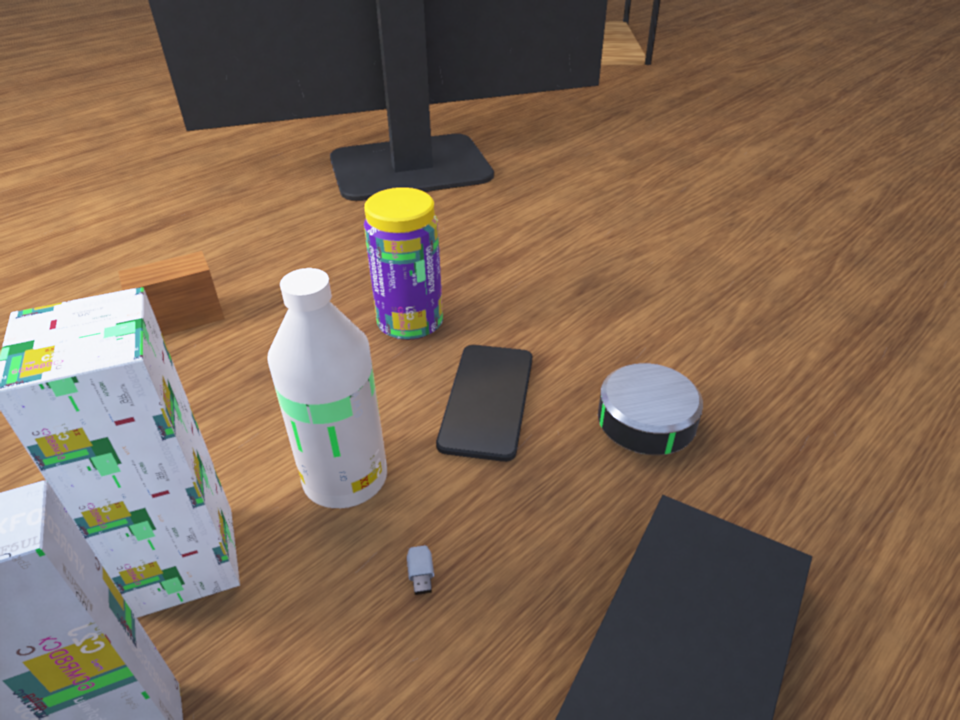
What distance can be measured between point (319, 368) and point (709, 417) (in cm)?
34.8

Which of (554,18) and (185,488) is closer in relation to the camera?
(185,488)

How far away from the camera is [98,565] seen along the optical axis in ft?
1.089

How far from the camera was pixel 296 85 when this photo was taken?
87.8 cm

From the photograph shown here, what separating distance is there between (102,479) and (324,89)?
0.666m

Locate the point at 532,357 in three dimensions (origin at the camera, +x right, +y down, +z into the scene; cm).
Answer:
(5.1, -0.2, 65.3)

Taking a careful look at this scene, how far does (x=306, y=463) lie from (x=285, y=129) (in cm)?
79.0

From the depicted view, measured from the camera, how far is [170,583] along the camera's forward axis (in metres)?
0.448

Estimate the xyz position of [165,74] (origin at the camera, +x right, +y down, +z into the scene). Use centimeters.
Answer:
(-62.1, -56.4, 133.7)

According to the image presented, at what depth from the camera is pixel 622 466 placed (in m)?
0.556

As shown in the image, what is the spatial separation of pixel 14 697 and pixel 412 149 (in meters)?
0.789

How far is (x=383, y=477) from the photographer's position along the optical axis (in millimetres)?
541

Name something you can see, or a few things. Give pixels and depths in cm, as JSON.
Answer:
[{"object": "bottle", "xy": [327, 395], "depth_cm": 45.0}, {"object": "block", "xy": [177, 291], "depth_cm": 67.3}]

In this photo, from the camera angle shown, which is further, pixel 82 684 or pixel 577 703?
pixel 577 703

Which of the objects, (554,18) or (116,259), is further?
(554,18)

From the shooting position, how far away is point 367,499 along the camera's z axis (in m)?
0.531

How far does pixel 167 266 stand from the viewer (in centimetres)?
68.1

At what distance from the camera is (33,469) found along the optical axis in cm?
55.9
